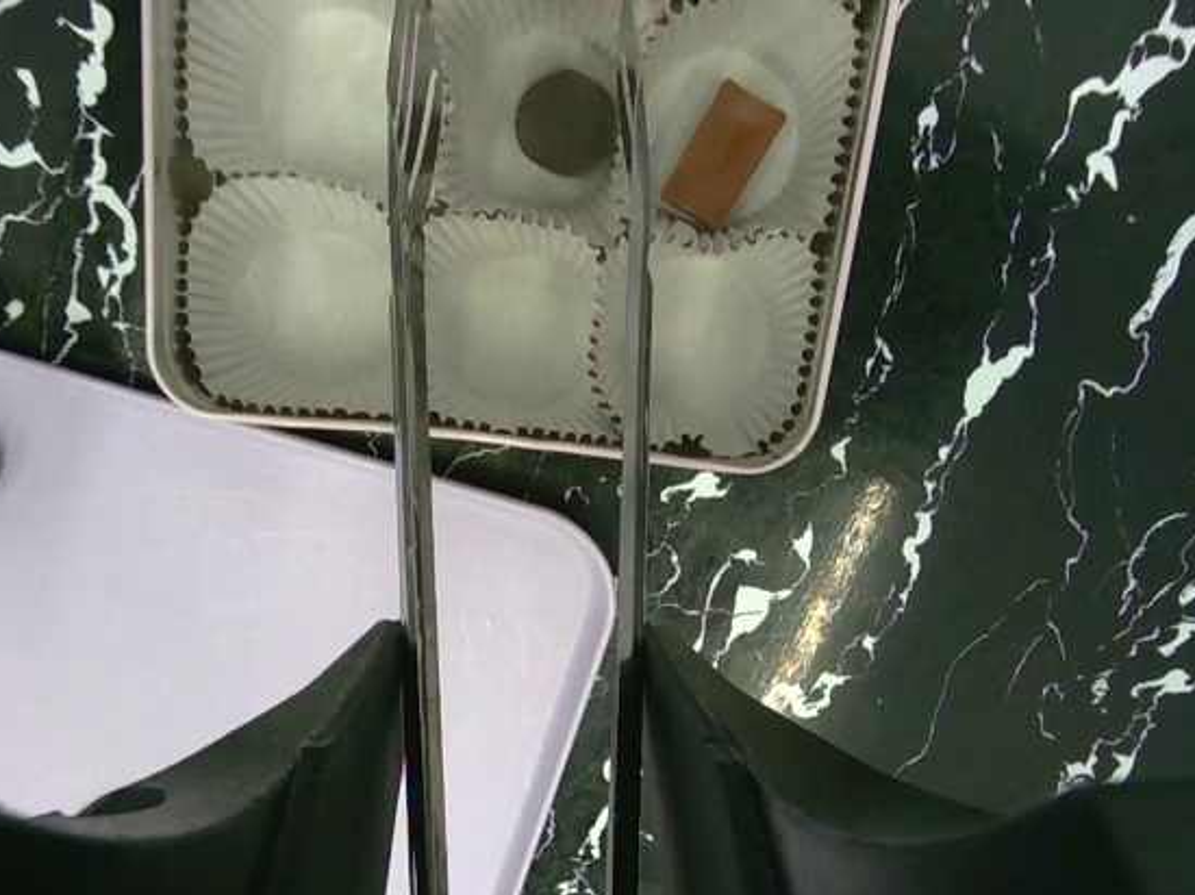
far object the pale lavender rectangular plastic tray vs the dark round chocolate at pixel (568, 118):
the pale lavender rectangular plastic tray
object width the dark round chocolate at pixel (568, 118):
2.9 cm
